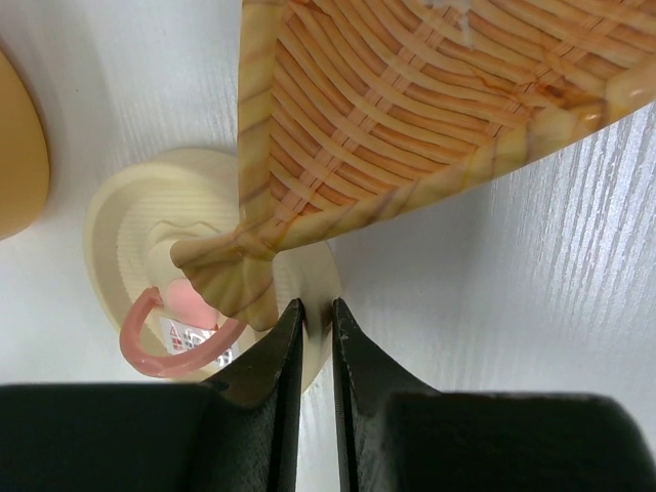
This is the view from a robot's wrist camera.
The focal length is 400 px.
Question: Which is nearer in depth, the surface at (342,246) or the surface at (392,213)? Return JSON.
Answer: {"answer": "surface at (392,213)"}

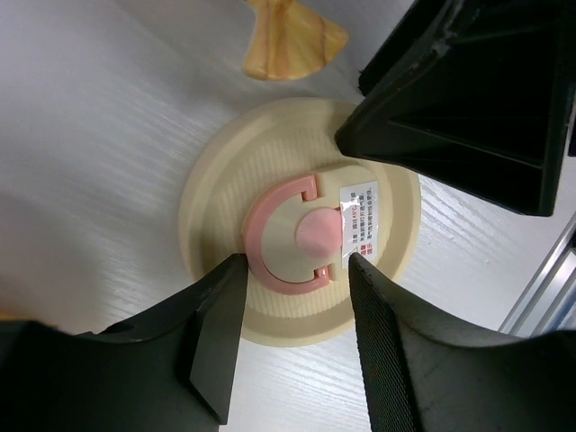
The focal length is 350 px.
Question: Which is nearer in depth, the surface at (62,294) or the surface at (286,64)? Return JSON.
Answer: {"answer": "surface at (286,64)"}

